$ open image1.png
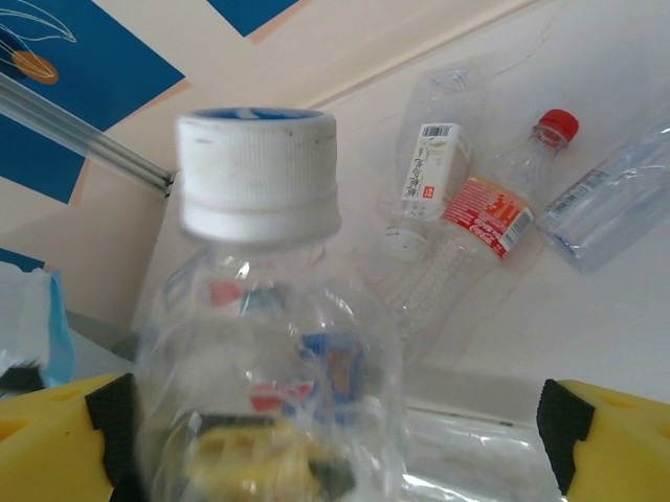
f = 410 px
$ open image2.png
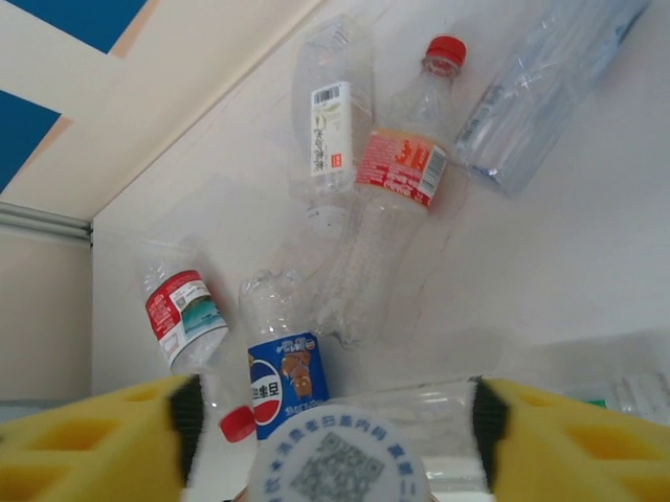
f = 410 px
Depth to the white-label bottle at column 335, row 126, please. About 342 millimeters.
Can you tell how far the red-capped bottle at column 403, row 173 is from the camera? That's 286 millimeters.
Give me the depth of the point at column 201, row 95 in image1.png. The camera is 631 millimeters from the point at column 201, row 95 in image1.png.
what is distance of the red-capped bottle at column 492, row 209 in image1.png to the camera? Depth: 312 millimeters.
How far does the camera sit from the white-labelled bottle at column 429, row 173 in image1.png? 370 millimeters, roughly.
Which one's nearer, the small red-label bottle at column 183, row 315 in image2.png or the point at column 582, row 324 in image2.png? I'd say the point at column 582, row 324 in image2.png.
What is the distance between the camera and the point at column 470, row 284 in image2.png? The camera is 297 millimeters from the point at column 470, row 284 in image2.png.
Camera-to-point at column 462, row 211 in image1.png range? Estimated at 321 millimeters.
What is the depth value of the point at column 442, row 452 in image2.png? Approximately 288 millimeters.
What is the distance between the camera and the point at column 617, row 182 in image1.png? Its depth is about 271 millimeters.
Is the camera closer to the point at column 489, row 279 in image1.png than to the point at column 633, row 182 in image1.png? no
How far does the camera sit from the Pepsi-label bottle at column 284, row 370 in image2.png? Estimated at 332 millimeters.
